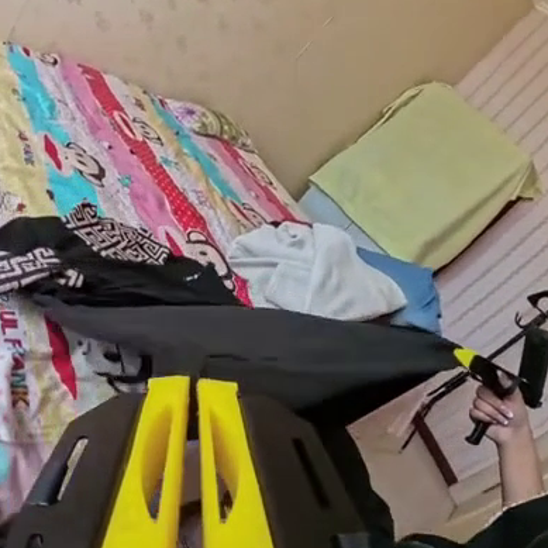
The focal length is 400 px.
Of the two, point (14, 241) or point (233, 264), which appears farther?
point (233, 264)

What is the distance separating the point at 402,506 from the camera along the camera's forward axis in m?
1.988

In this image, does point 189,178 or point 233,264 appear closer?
point 233,264

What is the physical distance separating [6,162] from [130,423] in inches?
29.51

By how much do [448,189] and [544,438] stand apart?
166.1 centimetres

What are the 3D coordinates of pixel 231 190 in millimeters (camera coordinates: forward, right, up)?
(1371, -135, 286)

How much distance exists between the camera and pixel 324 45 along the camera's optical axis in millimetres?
1901

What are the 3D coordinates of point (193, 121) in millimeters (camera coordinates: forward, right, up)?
(1622, -304, 644)

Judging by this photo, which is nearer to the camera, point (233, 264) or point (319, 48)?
point (233, 264)

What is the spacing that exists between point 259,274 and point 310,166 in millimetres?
1776

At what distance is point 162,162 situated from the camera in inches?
45.79

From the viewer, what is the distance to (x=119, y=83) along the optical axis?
1.476 metres

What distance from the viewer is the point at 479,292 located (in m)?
2.537

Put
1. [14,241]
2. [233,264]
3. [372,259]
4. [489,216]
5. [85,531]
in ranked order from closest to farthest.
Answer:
[85,531]
[14,241]
[233,264]
[372,259]
[489,216]

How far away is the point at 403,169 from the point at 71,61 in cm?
184.2

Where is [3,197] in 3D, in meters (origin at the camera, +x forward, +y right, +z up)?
(0.564, -0.429, 0.153)

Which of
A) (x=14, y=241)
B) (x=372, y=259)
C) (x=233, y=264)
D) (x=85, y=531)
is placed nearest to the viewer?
(x=85, y=531)

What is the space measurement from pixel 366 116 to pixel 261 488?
2.620 meters

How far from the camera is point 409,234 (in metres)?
2.350

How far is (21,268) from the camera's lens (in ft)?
1.458

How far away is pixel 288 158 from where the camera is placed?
2.358m

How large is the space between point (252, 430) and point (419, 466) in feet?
9.280

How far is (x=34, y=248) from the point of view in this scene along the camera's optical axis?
19.02 inches
